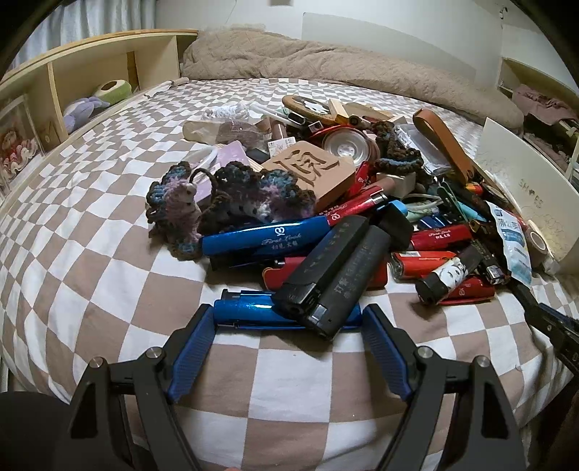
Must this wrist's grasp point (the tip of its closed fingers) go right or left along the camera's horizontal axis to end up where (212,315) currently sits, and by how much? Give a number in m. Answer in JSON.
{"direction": "left", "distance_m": 0.039}

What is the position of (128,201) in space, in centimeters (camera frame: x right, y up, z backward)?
(-15.8, 4.6, -17.8)

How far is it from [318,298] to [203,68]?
1108 mm

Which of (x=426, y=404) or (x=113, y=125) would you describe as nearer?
(x=426, y=404)

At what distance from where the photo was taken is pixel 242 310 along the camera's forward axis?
111 millimetres

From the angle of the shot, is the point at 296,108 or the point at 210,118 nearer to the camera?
the point at 296,108

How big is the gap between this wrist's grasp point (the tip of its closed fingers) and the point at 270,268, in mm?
25

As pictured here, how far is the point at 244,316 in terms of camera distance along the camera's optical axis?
0.363ft

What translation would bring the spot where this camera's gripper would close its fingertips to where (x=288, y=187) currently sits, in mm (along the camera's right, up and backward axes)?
(1, 73, -6)

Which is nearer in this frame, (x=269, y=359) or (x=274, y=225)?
(x=269, y=359)

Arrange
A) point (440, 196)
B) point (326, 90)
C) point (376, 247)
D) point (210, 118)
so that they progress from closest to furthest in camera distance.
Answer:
1. point (376, 247)
2. point (440, 196)
3. point (210, 118)
4. point (326, 90)

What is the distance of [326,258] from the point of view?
4.59 inches

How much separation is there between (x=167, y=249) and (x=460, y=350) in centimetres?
21.3

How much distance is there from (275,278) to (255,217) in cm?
4.6

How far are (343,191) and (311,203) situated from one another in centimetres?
4.4

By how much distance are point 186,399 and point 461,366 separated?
0.414 feet

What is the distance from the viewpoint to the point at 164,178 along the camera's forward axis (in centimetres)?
13.8

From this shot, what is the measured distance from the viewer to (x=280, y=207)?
0.473ft

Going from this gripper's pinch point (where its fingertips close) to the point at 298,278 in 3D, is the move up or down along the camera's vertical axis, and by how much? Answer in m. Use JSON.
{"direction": "up", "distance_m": 0.020}

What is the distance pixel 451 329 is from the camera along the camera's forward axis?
112mm

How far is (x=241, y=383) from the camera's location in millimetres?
95

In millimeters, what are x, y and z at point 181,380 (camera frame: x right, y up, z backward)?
(-39, -49, -65)

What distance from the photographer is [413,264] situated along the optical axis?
0.139m

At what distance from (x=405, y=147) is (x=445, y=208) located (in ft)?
0.263

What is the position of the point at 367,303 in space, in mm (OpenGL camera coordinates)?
(50, -35, -130)

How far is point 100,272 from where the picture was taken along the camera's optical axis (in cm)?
12.0

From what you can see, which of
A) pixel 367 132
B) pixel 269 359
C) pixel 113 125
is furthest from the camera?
pixel 113 125
